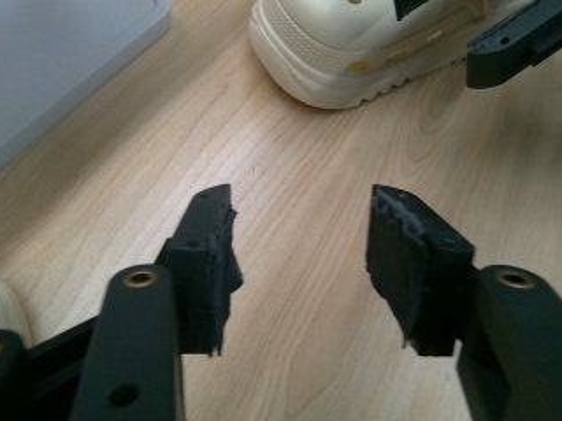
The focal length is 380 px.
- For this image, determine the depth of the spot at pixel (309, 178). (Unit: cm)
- 23.2 centimetres
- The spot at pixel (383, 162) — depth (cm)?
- 25.2 centimetres
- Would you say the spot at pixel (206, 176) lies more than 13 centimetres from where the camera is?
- yes
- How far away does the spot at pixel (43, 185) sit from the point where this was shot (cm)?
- 18.9 centimetres
